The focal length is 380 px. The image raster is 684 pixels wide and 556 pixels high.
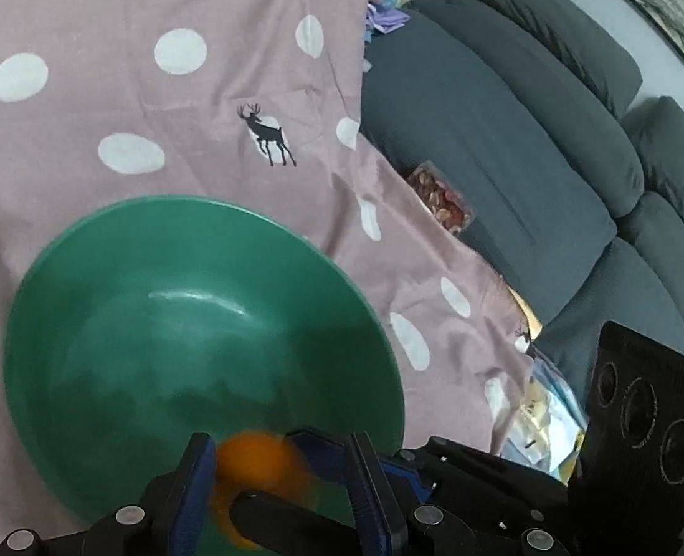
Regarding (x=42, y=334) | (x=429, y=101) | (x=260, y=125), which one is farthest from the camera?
(x=429, y=101)

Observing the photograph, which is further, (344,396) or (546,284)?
(546,284)

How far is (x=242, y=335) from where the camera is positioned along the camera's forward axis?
0.263 m

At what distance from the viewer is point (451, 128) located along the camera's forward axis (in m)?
0.644

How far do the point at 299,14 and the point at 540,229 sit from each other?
0.542 metres

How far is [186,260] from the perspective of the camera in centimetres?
23.9

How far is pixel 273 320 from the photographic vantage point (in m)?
0.273

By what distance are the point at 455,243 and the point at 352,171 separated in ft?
0.650

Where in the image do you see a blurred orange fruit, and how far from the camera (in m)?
(256, 466), 0.112 m

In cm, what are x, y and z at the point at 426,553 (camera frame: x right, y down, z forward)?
(2.1, 5.7, 6.6)

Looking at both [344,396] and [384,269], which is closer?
[344,396]

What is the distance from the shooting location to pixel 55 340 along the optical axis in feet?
0.515

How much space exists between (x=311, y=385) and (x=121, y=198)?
0.219 metres

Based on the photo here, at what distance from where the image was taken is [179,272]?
0.791 ft

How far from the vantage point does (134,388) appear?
196 mm

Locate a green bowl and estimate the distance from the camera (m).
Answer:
[162,316], 0.233 m

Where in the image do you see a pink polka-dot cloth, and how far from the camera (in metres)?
(50, 105), 0.287 metres

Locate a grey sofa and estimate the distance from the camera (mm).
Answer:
[536, 167], 677 mm

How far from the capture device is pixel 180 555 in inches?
2.38

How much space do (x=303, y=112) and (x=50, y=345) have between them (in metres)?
0.468

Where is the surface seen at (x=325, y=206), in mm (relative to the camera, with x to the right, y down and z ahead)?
(-19, -90, 478)
